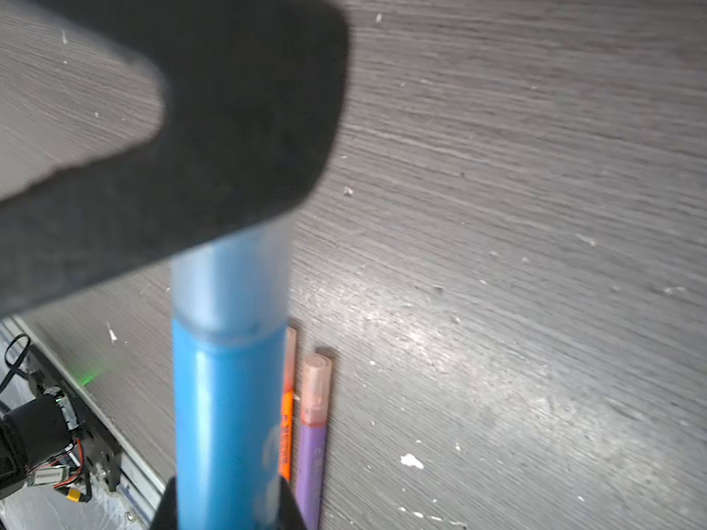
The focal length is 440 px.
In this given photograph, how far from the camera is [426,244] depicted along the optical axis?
210 millimetres

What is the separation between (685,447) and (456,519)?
0.10 meters

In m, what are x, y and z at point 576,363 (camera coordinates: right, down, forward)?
(0.078, 0.034, 0.197)

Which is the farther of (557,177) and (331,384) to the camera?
(331,384)

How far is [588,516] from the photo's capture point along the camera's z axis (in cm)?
21.1

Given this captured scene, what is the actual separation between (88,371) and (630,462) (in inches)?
16.97

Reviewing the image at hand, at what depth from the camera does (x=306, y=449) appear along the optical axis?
0.26 meters

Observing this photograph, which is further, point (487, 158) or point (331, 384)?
point (331, 384)

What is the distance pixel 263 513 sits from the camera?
61 millimetres

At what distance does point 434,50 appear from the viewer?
18.8 cm

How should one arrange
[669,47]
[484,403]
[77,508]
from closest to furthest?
[669,47] < [484,403] < [77,508]

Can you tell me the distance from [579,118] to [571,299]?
6.1cm

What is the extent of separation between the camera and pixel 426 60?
0.19 meters

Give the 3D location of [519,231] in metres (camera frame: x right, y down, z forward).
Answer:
(0.059, -0.013, 0.193)

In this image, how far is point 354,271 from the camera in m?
0.23

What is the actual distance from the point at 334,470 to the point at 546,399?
0.410 ft

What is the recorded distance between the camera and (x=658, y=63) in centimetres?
16.3

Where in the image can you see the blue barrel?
(223, 427)
